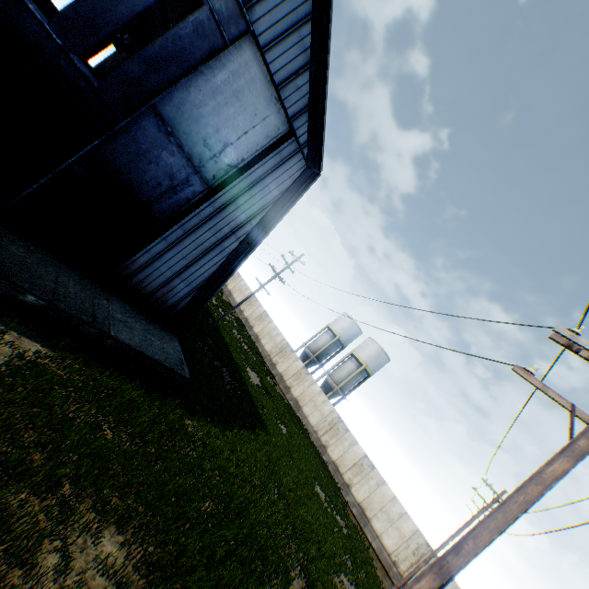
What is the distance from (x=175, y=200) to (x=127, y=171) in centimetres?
193

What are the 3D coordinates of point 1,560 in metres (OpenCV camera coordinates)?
(-4.66, 4.24, 4.68)

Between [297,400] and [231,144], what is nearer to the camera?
[231,144]

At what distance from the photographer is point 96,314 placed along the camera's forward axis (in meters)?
10.5

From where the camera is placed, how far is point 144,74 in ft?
31.4

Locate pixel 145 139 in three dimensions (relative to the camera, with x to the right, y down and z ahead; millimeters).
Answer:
(-5378, -5611, 10656)

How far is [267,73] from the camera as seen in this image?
1135cm

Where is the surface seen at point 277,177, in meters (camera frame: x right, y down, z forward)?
(-0.80, -5.53, 13.89)

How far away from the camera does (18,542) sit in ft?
16.7

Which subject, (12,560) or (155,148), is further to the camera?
(155,148)

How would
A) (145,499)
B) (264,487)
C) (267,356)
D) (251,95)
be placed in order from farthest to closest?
(267,356)
(264,487)
(251,95)
(145,499)

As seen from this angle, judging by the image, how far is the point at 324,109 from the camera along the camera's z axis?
12828mm

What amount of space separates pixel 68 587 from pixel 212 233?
11833 mm

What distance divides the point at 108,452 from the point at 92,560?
2.23 meters

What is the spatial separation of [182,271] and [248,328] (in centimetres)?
2707

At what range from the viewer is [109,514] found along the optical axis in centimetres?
647

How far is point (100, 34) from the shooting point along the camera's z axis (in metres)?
8.63

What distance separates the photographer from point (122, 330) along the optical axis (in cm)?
1133

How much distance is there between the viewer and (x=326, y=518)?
1691 cm

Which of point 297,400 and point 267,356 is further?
point 267,356

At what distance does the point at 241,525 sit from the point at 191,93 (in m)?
15.4

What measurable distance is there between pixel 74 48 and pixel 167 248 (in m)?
6.96

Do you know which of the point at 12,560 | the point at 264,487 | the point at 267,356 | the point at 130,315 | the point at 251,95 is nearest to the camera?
the point at 12,560
